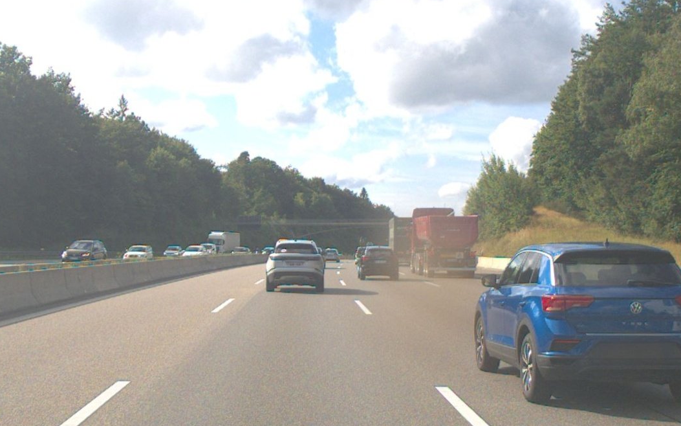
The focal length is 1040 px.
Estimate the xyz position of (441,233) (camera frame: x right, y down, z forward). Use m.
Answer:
(4.97, 0.96, 51.51)

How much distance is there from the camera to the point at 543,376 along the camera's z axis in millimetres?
10128

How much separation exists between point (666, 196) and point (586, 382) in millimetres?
73452

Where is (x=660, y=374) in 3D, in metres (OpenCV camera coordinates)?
(2.62, 1.26, 8.60)

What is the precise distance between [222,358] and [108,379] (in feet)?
8.45

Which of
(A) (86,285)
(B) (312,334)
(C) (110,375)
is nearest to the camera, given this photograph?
(C) (110,375)

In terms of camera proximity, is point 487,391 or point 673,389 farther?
point 487,391

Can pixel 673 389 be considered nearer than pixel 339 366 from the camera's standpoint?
Yes

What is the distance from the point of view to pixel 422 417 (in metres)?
9.37

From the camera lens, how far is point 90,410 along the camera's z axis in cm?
955

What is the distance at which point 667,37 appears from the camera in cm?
7840

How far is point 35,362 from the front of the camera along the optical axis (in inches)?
524

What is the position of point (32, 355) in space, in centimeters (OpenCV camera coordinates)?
(-422, 186, 1418)

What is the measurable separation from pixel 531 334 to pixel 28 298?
52.3ft

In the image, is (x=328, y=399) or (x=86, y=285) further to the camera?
(x=86, y=285)

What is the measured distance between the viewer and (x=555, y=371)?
966cm

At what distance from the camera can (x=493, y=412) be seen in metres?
9.65

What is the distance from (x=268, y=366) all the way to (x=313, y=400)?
2.84 metres

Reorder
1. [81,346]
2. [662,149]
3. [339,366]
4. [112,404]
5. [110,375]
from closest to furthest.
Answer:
[112,404]
[110,375]
[339,366]
[81,346]
[662,149]

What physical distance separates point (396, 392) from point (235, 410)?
6.63 ft

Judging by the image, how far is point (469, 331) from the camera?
61.7 feet

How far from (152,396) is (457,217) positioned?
42.0 meters

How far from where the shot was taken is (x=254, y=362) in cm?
1360
